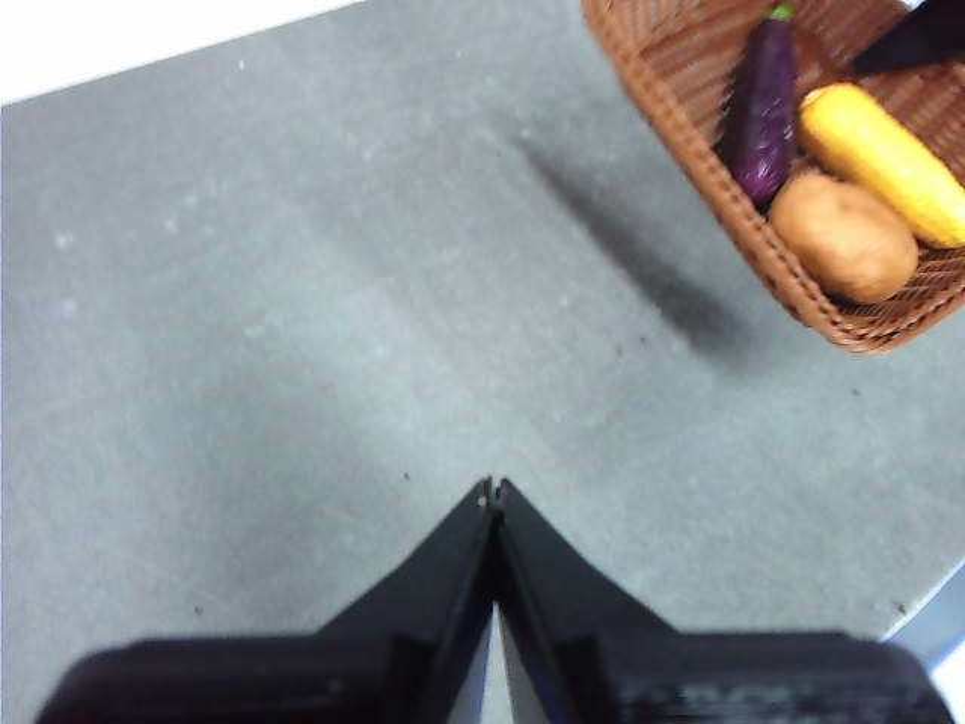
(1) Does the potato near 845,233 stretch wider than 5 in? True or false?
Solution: false
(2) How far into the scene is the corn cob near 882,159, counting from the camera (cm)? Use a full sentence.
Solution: The corn cob near 882,159 sits 37.5 cm from the camera.
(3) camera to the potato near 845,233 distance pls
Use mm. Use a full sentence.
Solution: The distance from the camera to the potato near 845,233 is 365 mm.
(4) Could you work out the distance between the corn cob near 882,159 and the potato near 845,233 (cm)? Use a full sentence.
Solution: Measured point to point, the corn cob near 882,159 and the potato near 845,233 are 5.1 cm apart.
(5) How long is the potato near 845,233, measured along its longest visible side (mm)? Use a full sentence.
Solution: In real life, the potato near 845,233 is about 81 mm long.
